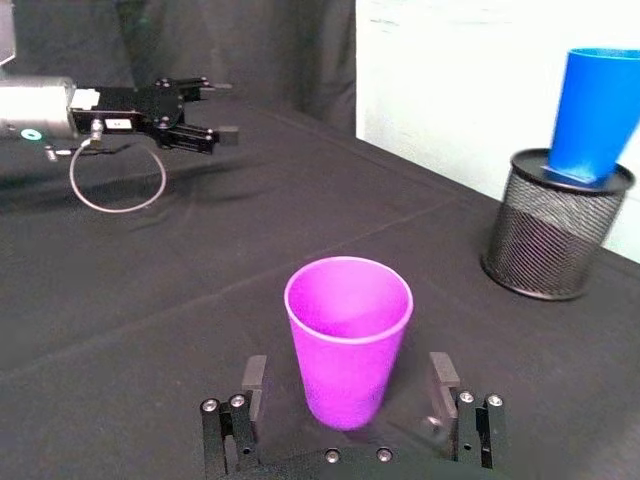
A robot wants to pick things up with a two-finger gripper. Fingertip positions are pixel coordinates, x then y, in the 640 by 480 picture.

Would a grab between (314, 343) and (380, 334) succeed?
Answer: No

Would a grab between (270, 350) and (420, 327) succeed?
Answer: Yes

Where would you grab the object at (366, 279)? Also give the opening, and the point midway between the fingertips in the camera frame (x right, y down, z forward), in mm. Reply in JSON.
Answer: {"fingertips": [[267, 329], [427, 342]], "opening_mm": 84, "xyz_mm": [14, 50, 207]}

